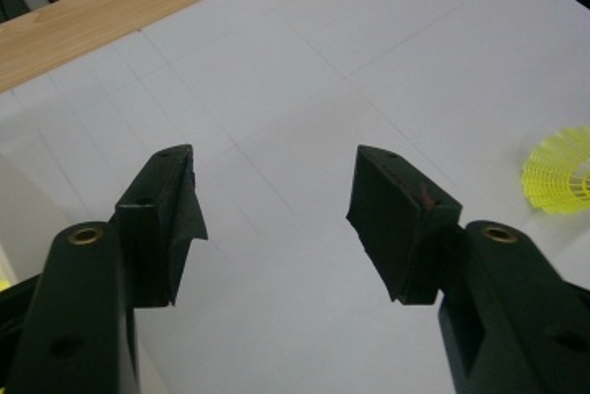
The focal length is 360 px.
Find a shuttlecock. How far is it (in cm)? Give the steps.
Position in the image: (569, 171)
Edges: (562, 130), (562, 212)
Apparent span = 212 - 130 = 82 px
Actual span ≈ 6.2 cm
Distance = focal length × actual span / apparent span = 360 × 6.2 / 82 = 27.2 cm
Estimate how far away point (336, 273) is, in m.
0.252
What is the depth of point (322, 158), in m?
0.287
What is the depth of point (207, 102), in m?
0.301
